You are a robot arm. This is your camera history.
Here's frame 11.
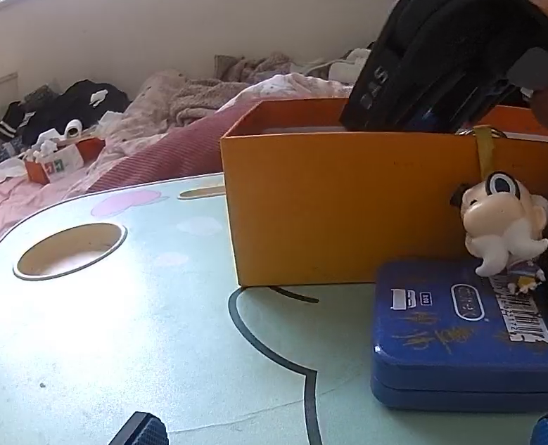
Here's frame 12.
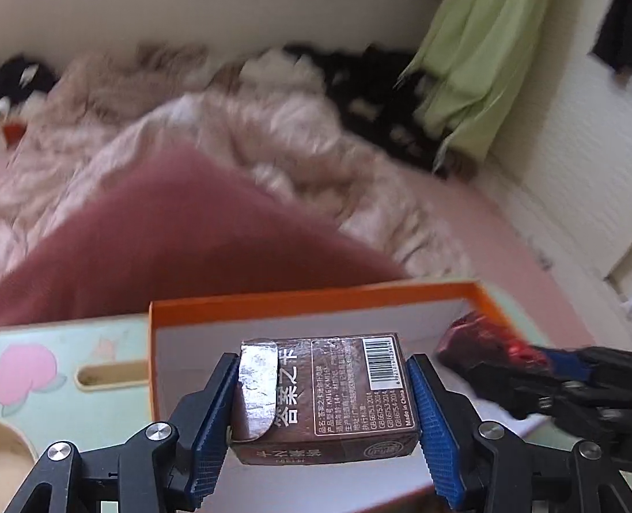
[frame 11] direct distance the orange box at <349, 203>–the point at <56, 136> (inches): 46
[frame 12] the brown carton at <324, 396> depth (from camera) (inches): 4
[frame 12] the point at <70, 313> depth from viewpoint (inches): 8
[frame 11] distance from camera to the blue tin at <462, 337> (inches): 4
